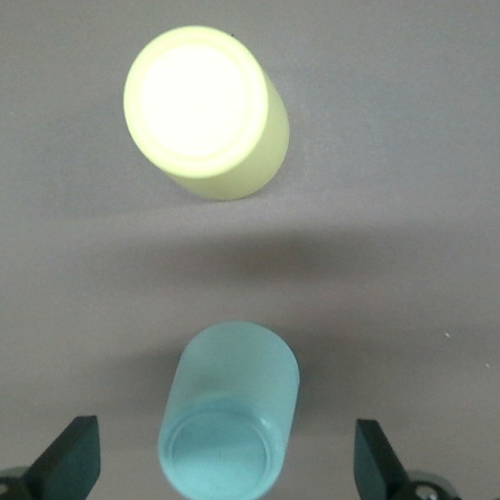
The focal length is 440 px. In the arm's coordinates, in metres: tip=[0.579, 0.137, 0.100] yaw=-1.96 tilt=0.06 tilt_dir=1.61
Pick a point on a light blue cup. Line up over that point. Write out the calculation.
Light blue cup: pixel (233, 392)
Where the gripper would land: (237, 403)
Offset right in the picture: about -0.003 m
Offset up in the picture: about 0.002 m
Picture right, in the arm's axes = (cos(yaw), sin(yaw)) = (cos(-1.96), sin(-1.96)) = (-0.379, -0.925)
Picture up, in the arm's axes = (-sin(yaw), cos(yaw)) = (0.925, -0.379)
Move = offset right * picture right + offset up * picture up = -0.003 * (-0.379, -0.925) + 0.002 * (0.925, -0.379) = (0.003, 0.002) m
Target = tip + move = (0.579, 0.137) + (0.003, 0.002) = (0.582, 0.139) m
Length of the move = sqrt(0.003^2 + 0.002^2) = 0.004 m
Lined up before the move (within 0.02 m)? 0.004 < 0.02, so yes
